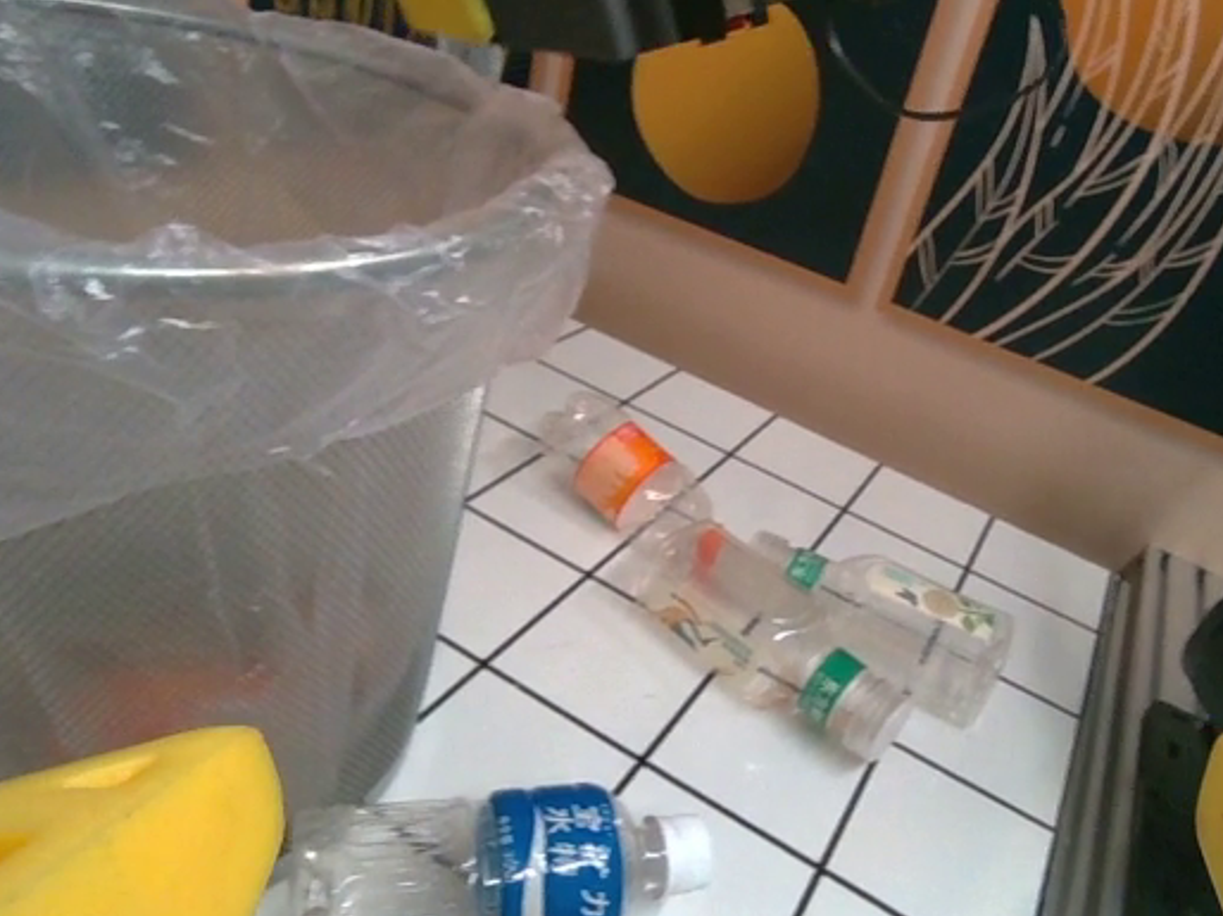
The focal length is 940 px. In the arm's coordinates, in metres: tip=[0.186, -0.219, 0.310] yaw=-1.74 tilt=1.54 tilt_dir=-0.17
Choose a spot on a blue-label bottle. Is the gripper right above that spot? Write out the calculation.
Blue-label bottle: at (481, 883)
Spot straight below the gripper: below the picture
Offset right in the picture ~ -0.035 m
Offset up in the picture ~ 0.156 m
Picture right, in the arm's axes = (cos(yaw), sin(yaw)) = (cos(-1.74), sin(-1.74)) = (-0.168, -0.986)
Picture up, in the arm's axes = (-sin(yaw), cos(yaw)) = (0.986, -0.168)
Move = offset right * picture right + offset up * picture up = -0.035 * (-0.168, -0.986) + 0.156 * (0.986, -0.168) = (0.160, 0.008) m
Goal = tip + move = (0.186, -0.219) + (0.160, 0.008) = (0.346, -0.211) m
Length of the move = sqrt(0.160**2 + 0.008**2) = 0.160 m
Lined up (within 0.02 m)? 0.160 >= 0.02, so no
